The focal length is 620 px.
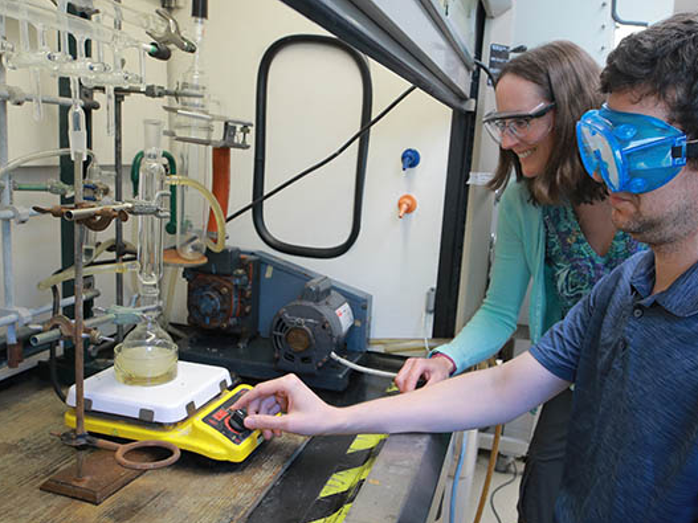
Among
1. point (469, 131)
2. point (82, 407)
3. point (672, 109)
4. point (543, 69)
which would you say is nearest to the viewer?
point (672, 109)

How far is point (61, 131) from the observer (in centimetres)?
152

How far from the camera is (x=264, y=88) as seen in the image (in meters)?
2.12

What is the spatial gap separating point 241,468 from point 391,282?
1.16 metres

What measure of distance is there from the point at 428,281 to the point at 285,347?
77 cm

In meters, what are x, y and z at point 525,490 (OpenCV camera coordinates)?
(0.45, 0.59, 1.56)

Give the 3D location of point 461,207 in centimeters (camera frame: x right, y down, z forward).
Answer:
(38, -18, 210)

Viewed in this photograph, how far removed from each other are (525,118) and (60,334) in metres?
1.00

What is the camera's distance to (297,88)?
2119mm

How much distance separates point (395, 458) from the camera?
3.40 feet

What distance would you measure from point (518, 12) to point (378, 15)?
183 cm

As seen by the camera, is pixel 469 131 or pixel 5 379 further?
pixel 469 131

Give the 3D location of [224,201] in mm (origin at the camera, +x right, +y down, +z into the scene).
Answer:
(-365, -174, 1852)

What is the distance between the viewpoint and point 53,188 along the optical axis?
1.19 metres

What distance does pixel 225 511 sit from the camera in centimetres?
97

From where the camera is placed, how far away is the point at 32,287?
5.50ft

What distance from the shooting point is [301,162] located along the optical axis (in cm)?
216

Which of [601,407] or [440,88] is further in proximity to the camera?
[440,88]

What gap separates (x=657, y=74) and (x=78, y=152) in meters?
0.86

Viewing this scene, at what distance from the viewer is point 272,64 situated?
2.11m

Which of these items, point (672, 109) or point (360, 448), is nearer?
point (672, 109)

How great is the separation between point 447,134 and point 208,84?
32.3 inches

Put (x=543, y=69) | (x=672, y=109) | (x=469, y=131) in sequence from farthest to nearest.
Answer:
(x=469, y=131), (x=543, y=69), (x=672, y=109)
